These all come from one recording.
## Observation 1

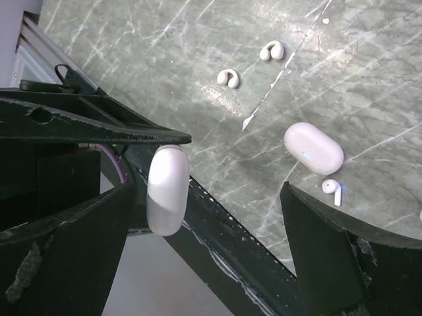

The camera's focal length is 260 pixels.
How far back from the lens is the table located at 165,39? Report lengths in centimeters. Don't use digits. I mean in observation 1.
Thirty-eight centimetres
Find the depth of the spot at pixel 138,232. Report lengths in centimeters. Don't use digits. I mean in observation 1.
Seventeen centimetres
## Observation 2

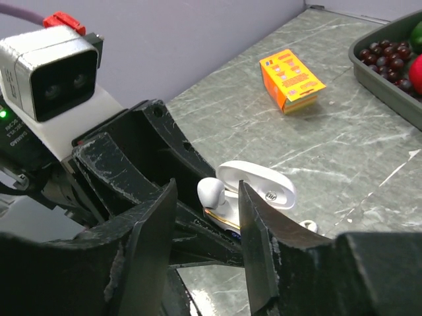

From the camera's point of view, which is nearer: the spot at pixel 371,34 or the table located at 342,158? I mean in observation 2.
The table located at 342,158
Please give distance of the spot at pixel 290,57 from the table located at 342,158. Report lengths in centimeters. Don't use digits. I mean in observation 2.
Twenty-four centimetres
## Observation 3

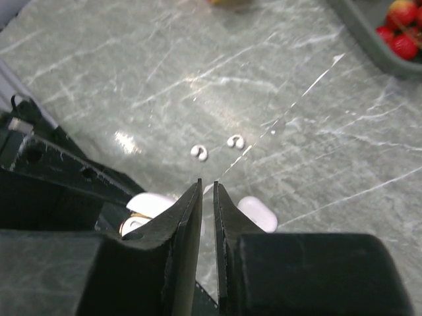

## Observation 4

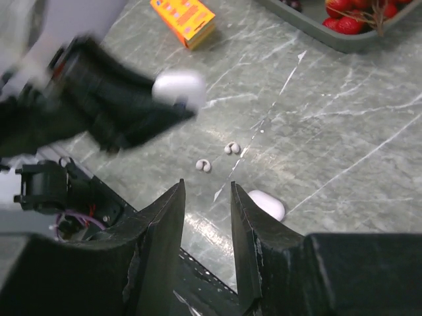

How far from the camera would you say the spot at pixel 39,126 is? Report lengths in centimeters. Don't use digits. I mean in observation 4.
Twenty-five centimetres
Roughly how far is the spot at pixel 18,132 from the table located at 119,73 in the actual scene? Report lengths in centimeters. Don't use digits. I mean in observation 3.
Thirty-six centimetres
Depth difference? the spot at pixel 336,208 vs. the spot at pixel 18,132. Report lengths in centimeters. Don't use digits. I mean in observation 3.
Twenty-six centimetres
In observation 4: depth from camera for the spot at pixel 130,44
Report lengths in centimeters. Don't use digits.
Sixty-four centimetres
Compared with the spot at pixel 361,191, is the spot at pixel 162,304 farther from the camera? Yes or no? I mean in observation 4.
No
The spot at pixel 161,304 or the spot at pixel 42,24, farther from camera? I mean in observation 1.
The spot at pixel 42,24
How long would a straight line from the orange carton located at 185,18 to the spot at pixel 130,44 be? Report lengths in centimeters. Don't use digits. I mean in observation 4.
Twenty centimetres
